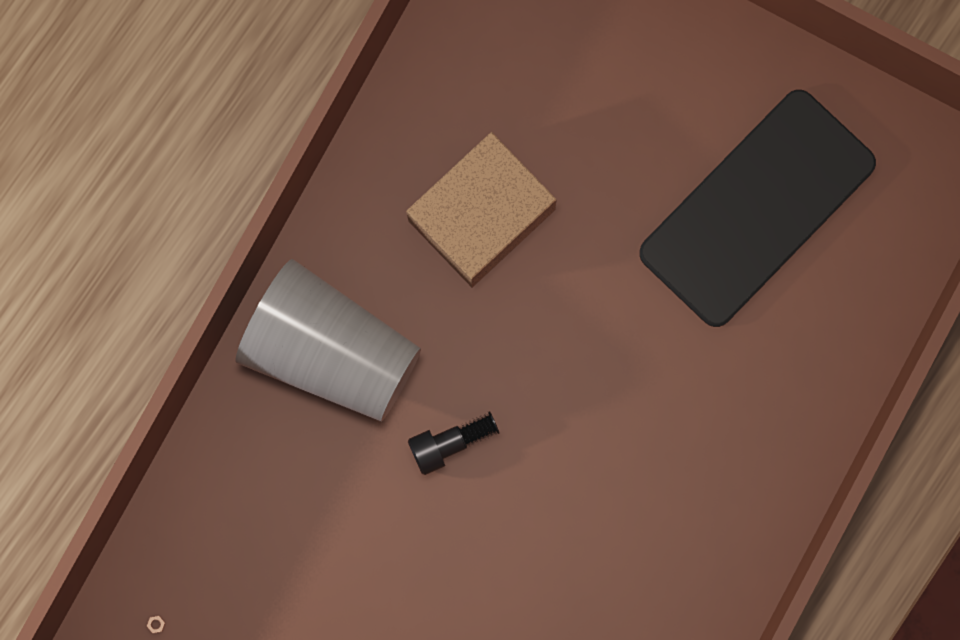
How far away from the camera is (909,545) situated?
62.08 inches

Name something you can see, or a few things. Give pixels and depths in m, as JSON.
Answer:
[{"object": "box", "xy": [481, 209], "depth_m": 1.561}, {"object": "bolt", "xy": [448, 442], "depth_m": 1.564}]

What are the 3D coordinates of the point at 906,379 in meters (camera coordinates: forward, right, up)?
(1.525, 0.256, -0.036)

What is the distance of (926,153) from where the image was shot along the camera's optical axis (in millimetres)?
1605

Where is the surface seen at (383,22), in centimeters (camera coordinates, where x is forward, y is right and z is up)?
(156.6, -5.9, 18.3)

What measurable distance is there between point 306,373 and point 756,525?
11.63 inches

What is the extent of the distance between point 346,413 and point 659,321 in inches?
8.04

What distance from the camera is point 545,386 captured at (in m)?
1.588

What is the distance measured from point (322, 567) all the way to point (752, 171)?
36.5 centimetres

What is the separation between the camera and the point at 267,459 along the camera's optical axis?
5.195ft

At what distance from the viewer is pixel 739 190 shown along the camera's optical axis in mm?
1594

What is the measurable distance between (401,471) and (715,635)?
0.219 meters

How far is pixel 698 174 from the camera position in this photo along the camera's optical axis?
1.604m

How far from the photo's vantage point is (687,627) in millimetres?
1569

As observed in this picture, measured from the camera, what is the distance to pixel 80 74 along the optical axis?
161.8cm
